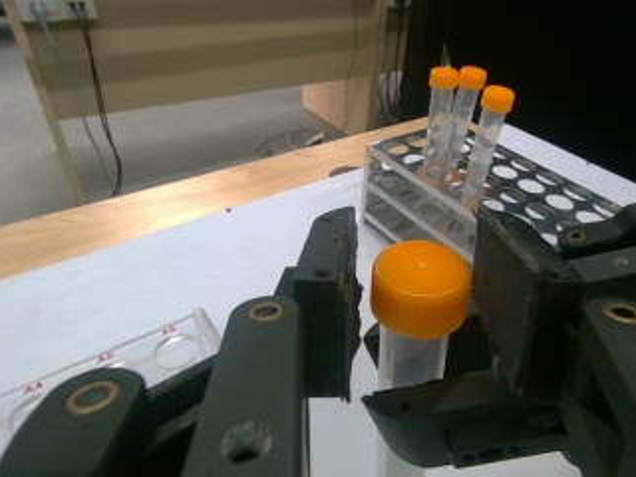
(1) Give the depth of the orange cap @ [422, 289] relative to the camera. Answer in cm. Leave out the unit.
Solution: 8.9
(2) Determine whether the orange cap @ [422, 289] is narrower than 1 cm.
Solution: no
